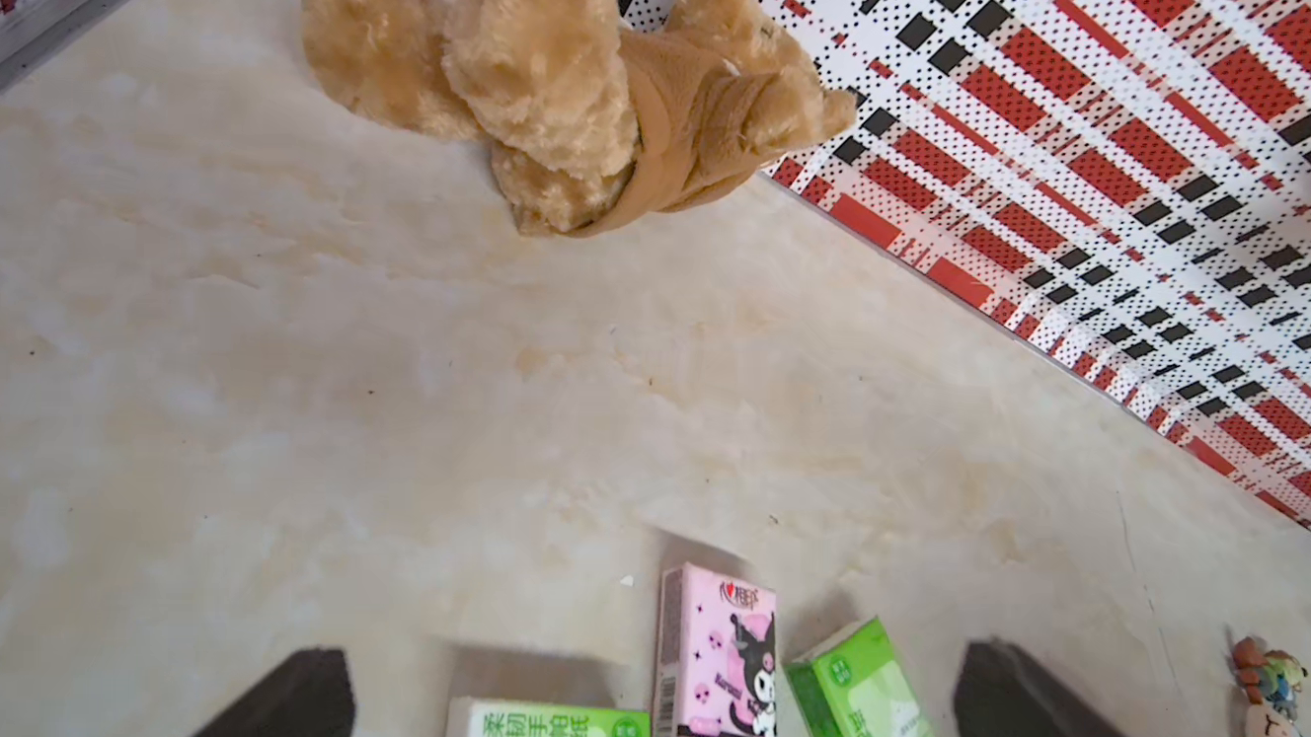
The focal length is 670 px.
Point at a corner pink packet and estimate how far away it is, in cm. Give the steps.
Pixel: (717, 663)
Edge pixels: (657, 670), (776, 674)
Size in the image = sqrt((776 - 657)^2 + (674 - 670)^2) = 119 px
Real size ≈ 5.4 cm
Distance from the camera = focal length * real size / size in the image = 670 * 5.4 / 119 = 30.4 cm
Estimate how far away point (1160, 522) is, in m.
0.583
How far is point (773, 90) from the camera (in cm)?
32.4
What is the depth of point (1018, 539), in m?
0.469
